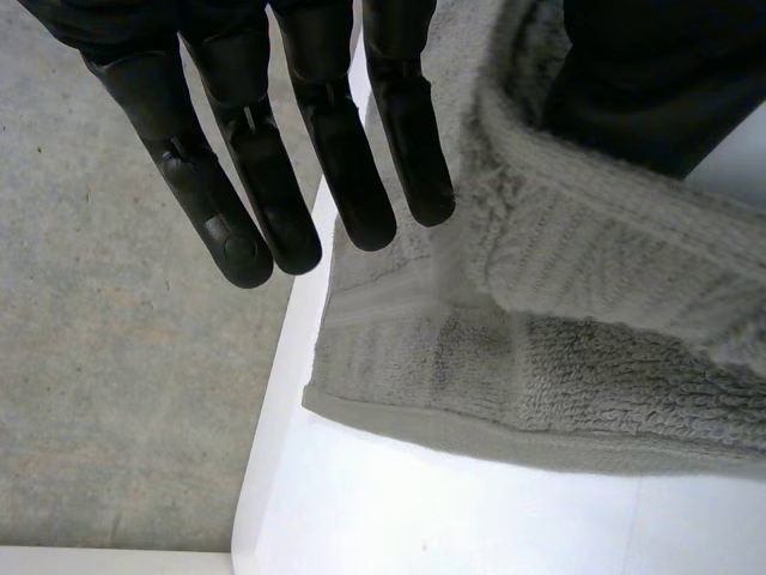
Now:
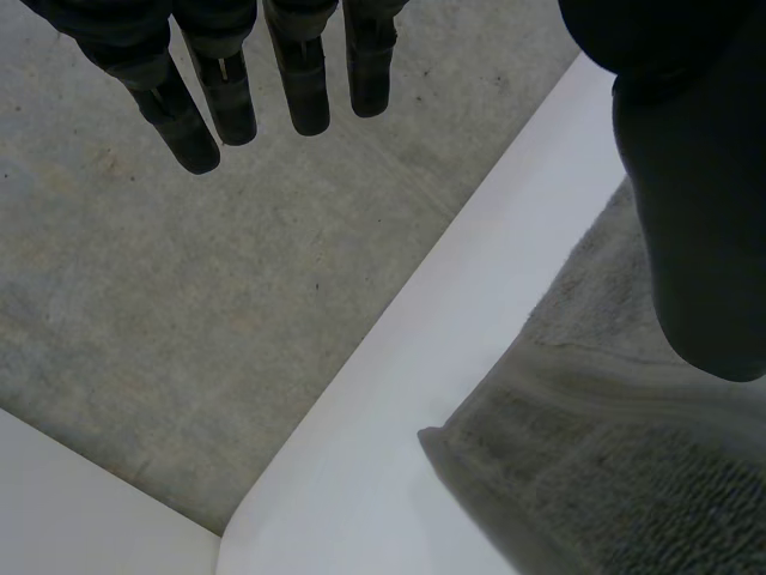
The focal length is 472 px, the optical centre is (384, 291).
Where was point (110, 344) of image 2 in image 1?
[13, 418]
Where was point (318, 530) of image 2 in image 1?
[313, 497]
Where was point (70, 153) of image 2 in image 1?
out of view
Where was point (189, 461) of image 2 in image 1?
[163, 496]
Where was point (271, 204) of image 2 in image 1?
[127, 197]
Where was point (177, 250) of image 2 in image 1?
[43, 287]
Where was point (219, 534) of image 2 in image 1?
[228, 551]
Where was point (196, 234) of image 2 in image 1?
[57, 261]
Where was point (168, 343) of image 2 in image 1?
[80, 389]
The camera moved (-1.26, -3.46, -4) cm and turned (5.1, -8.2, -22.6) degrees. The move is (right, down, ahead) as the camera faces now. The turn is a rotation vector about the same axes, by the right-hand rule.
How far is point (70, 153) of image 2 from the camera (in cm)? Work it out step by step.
In image 1: out of view, so can't triangulate
Estimated depth ≈ 58.1 cm
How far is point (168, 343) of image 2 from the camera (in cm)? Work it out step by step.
In image 1: (80, 389)
Lens distortion: small
With the camera's turn undone = (80, 389) rotated by (-5.1, 8.2, 22.6) degrees = (143, 319)
Shift in x = 143 − 168 = -25 px
Pixels from centre = 143 − 384 = -241 px
Depth = (focal length × move right − pixels from centre × move ahead) ÷ shift = (472 × (-1.26) − (-241) × (-4)) ÷ (-25) = (-594.72 − 964) ÷ (-25) = -1558.72 ÷ (-25) = 62.3 cm
